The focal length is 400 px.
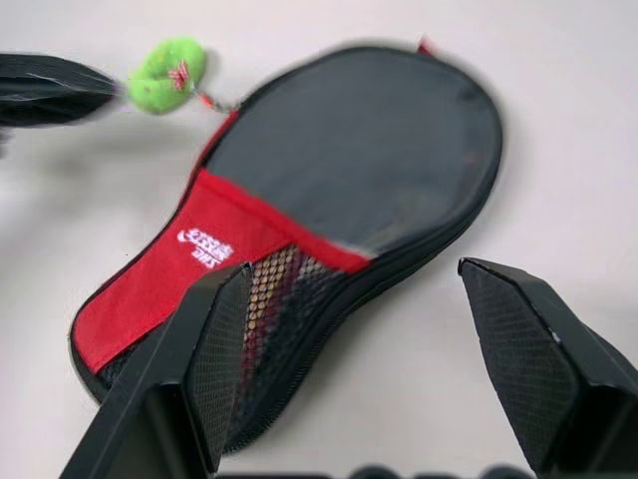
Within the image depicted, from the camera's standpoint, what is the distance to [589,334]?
67 millimetres

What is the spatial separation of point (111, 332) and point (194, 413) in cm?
15.7

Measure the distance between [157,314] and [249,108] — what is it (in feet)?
0.475

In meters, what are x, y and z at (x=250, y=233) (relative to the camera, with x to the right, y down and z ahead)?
(-0.032, -0.003, 0.200)

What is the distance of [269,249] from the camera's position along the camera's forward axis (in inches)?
7.54

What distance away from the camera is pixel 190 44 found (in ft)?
1.015

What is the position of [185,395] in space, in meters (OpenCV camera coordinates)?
(-0.020, 0.024, 0.060)

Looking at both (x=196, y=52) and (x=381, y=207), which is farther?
(x=196, y=52)

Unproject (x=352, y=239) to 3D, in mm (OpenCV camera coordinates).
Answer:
(18, 0, 189)

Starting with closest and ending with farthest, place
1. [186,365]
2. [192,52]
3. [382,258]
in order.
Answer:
1. [186,365]
2. [382,258]
3. [192,52]

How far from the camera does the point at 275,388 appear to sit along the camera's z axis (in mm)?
163

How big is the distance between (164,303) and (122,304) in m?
0.027

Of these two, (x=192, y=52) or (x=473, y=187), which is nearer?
(x=473, y=187)

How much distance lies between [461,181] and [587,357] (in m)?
0.143

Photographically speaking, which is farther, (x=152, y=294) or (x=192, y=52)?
(x=192, y=52)

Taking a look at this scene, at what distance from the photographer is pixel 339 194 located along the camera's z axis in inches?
8.18

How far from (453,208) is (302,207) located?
76 millimetres

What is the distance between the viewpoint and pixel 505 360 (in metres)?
0.081

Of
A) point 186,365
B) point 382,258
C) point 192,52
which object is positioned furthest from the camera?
point 192,52

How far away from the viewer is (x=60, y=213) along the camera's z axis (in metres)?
0.280

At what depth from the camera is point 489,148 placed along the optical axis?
0.662ft

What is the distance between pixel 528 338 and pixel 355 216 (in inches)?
5.10

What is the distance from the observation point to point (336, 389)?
0.178m
